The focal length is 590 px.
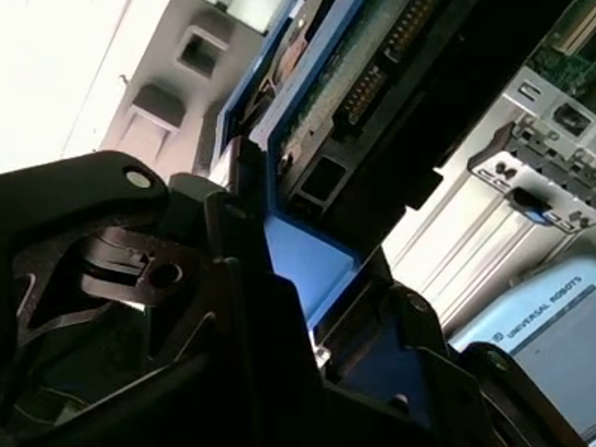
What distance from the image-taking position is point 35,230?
0.08 meters

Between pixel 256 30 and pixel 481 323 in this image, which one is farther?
pixel 481 323

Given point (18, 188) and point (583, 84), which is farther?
point (583, 84)

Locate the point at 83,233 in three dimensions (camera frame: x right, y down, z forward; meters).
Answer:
(-0.035, 0.002, 0.093)

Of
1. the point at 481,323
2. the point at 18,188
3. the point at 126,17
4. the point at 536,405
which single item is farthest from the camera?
the point at 481,323

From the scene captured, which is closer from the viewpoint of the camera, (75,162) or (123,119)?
(75,162)

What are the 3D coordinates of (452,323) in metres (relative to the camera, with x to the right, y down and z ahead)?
(0.149, 0.097, 0.581)

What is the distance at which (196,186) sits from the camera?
12.7 centimetres

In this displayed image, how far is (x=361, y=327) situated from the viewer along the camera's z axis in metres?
0.13

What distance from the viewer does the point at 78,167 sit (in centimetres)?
10.1

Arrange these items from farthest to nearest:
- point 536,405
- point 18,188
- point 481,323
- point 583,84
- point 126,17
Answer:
point 481,323 → point 583,84 → point 126,17 → point 536,405 → point 18,188

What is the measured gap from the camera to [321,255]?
0.439 ft

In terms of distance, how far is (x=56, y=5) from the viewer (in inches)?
16.44

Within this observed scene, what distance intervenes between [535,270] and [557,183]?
0.20 meters

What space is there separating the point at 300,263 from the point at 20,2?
0.38 metres

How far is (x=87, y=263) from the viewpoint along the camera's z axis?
0.337ft

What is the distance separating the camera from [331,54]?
0.15m

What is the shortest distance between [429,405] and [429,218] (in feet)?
1.45

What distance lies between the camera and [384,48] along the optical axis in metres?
0.12

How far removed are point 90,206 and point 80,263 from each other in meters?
0.01

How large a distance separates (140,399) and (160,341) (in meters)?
0.03

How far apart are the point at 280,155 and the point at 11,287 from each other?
0.09 m

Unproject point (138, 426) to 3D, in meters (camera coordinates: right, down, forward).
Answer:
(-0.019, 0.025, 0.069)
